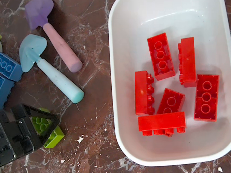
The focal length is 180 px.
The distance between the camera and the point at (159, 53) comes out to twelve inches.
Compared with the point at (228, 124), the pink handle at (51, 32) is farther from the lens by seven inches.
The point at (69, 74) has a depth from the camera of fifteen inches.
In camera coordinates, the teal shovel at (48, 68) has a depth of fifteen inches.
